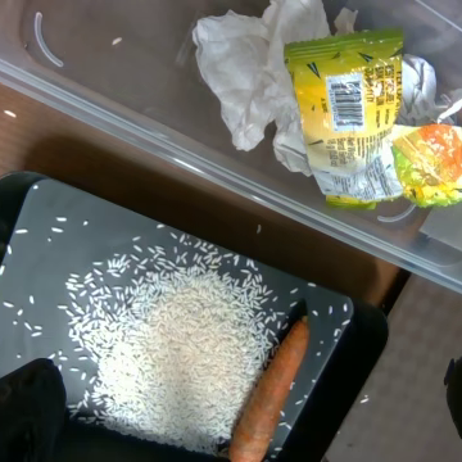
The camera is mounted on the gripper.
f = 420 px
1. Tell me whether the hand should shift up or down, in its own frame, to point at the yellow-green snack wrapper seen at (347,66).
Up
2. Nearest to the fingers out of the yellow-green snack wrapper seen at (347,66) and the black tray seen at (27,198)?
The yellow-green snack wrapper
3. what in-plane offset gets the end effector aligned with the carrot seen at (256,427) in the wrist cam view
0.004 m to the right, then 0.198 m down
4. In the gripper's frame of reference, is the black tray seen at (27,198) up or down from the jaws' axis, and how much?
0.025 m down
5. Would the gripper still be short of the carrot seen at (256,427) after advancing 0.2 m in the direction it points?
Nope
